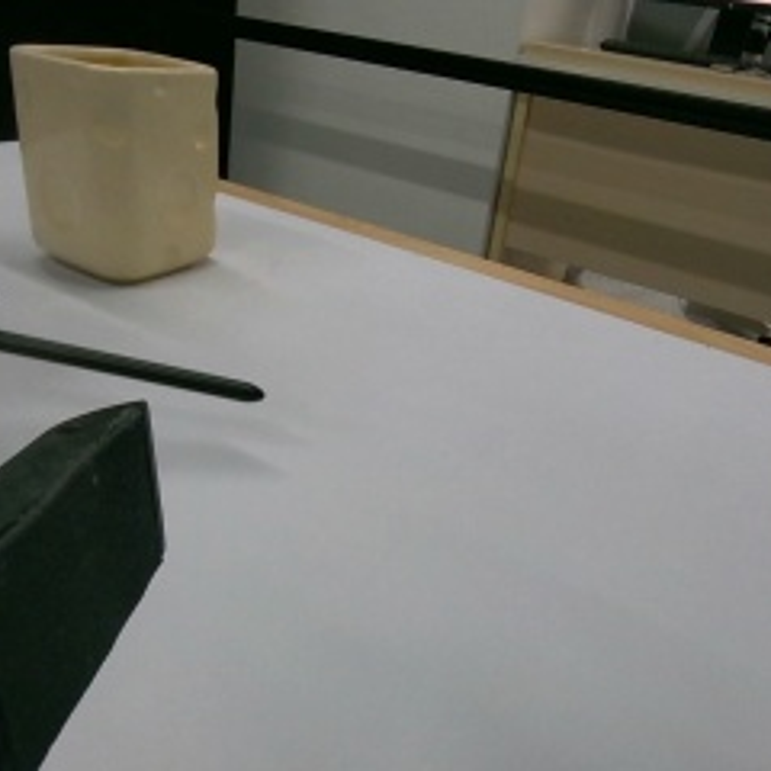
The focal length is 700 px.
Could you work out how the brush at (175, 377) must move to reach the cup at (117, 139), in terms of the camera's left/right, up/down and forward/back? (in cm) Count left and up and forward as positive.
(5.7, 11.6, 8.3)
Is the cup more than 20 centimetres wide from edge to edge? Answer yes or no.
No
